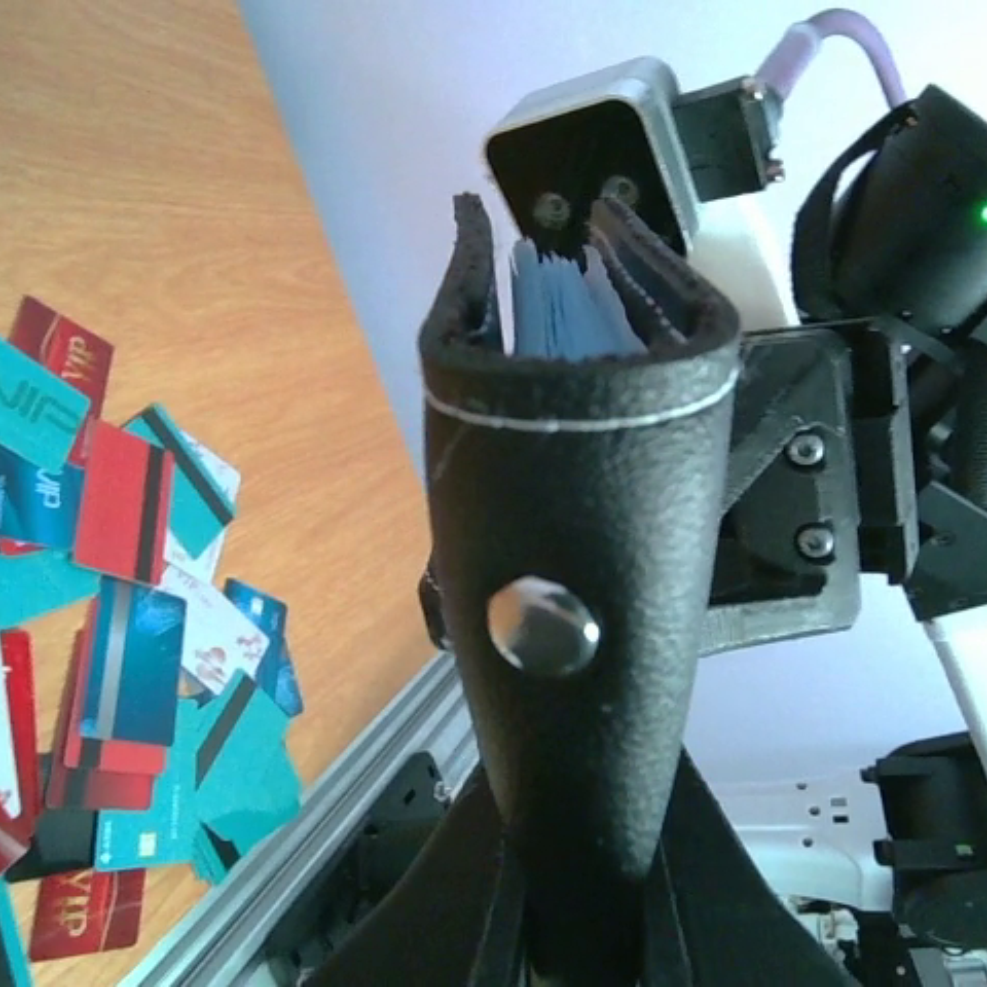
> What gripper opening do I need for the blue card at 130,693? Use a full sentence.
A grasp on the blue card at 130,693 requires a jaw opening of about 4.9 cm.
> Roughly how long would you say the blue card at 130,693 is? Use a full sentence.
The estimated length of the blue card at 130,693 is 8.3 cm.
